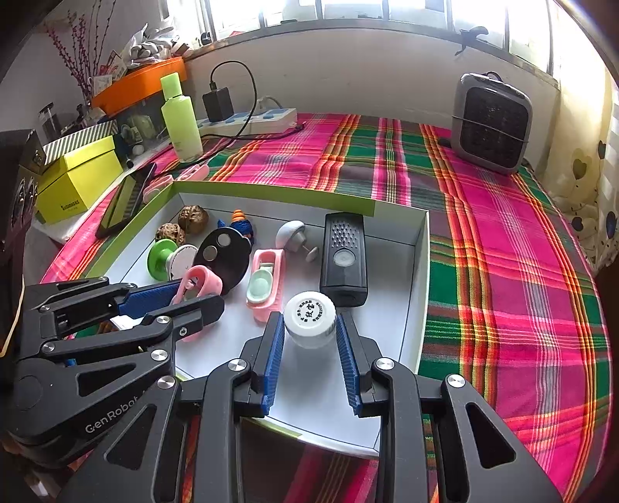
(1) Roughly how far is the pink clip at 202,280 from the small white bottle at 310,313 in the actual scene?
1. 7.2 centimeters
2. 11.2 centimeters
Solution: 1
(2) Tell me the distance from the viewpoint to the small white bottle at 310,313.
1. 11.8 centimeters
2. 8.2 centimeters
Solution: 1
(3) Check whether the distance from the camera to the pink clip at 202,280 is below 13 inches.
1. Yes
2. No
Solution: 1
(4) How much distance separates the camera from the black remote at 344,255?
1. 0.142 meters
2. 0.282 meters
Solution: 1
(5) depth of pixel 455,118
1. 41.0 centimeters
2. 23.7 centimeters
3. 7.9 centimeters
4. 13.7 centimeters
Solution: 2
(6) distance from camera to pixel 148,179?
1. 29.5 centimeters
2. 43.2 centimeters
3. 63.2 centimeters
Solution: 1
